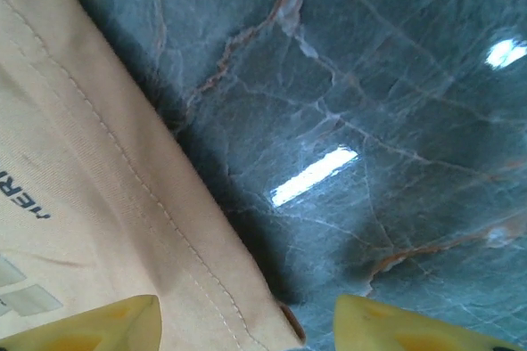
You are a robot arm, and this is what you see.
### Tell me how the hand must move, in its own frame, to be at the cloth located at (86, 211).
0.049m left / 0.017m up / 0.023m forward

